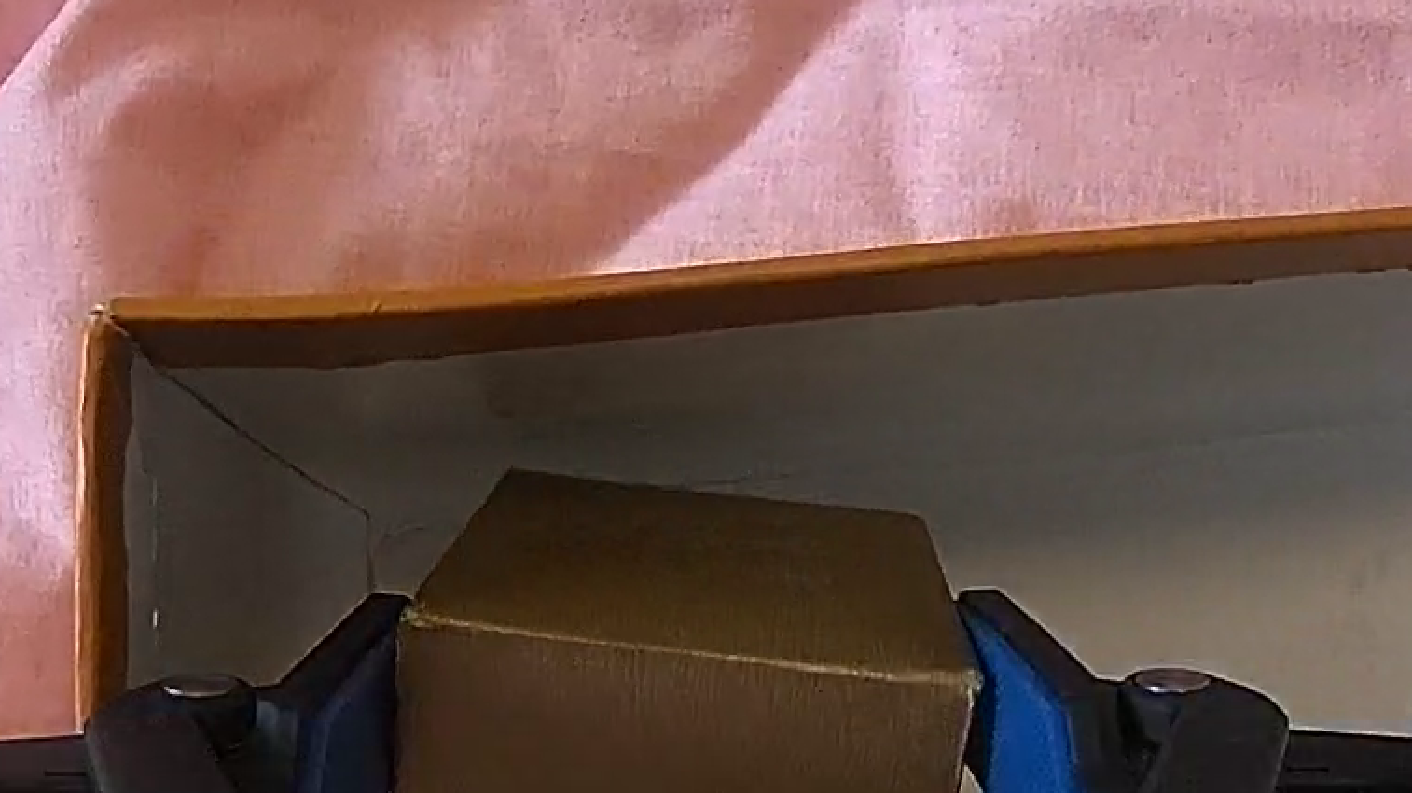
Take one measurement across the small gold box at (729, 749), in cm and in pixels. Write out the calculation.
True span ≈ 5.2 cm
Endpoints: (398, 714), (962, 775)
Apparent span = √((962 − 398)² + (775 − 714)²) = 567 px
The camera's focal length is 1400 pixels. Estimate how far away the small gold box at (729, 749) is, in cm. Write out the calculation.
Depth = focal length × true span / apparent span = 1400 × 5.2 / 567 = 12.8 cm
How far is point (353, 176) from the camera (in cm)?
23.8
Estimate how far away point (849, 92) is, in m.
0.242
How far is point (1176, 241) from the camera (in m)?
0.131
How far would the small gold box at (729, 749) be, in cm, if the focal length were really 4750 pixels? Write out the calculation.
Depth = focal length × true span / apparent span = 4750 × 5.2 / 567 = 43.6 cm
